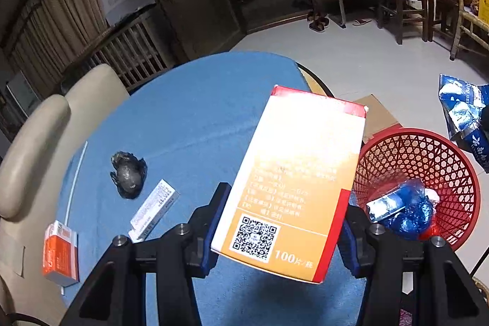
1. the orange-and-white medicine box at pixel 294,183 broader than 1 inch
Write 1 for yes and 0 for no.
1
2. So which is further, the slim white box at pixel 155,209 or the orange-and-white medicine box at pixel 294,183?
The slim white box.
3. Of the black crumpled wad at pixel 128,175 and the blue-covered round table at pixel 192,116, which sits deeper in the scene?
The blue-covered round table.
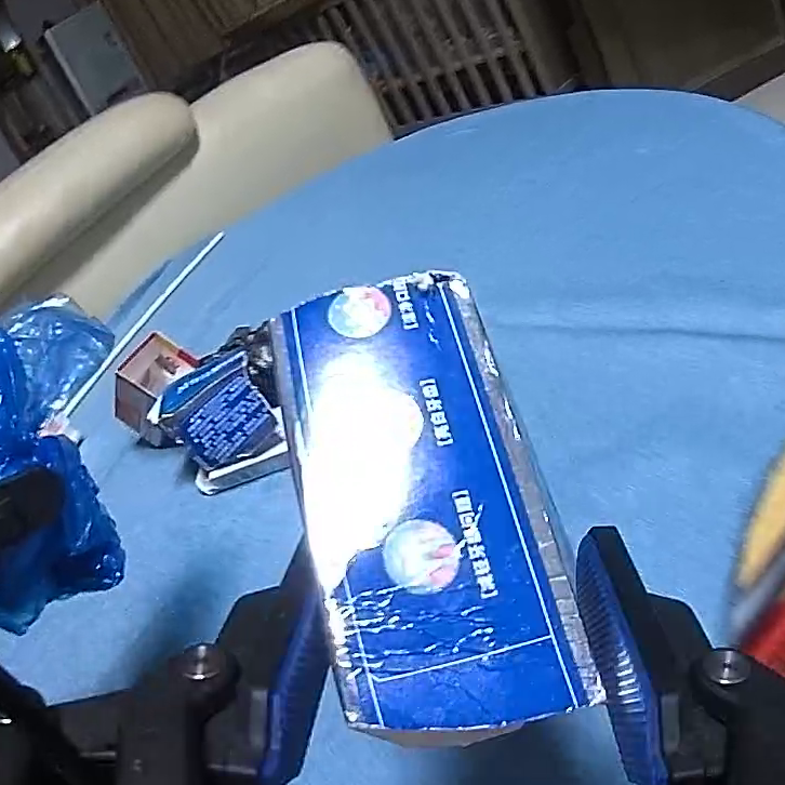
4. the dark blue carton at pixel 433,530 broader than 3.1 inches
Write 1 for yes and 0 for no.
0
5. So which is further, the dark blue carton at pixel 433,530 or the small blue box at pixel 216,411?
The small blue box.
